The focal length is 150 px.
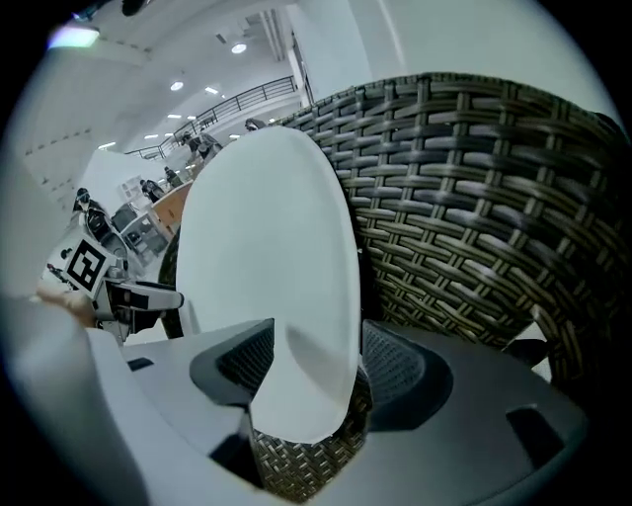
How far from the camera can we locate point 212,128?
4.068 m

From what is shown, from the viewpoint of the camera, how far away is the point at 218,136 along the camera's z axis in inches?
169.31

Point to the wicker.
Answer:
[475, 197]
